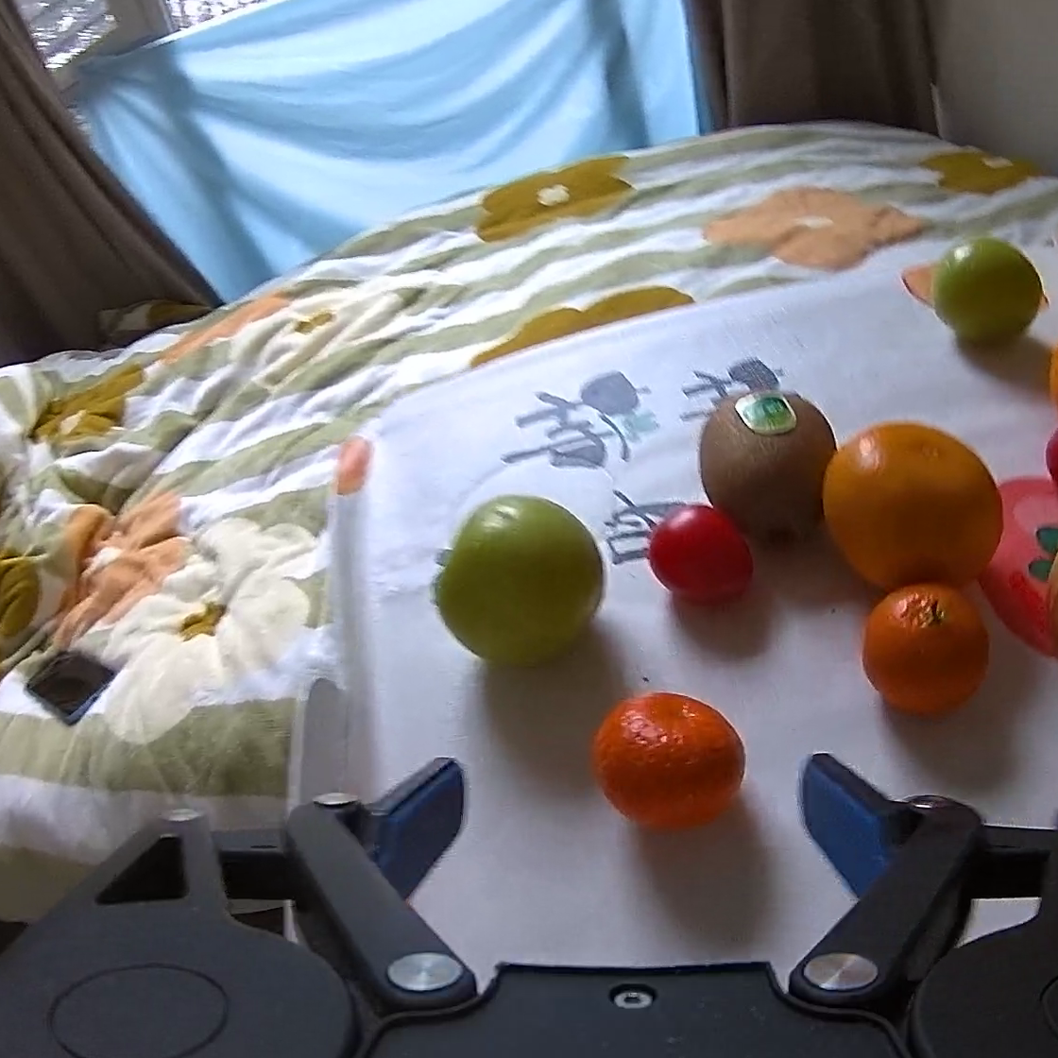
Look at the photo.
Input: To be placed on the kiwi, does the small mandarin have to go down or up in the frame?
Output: up
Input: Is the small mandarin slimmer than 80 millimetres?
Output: Yes
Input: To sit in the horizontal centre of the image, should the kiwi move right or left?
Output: left
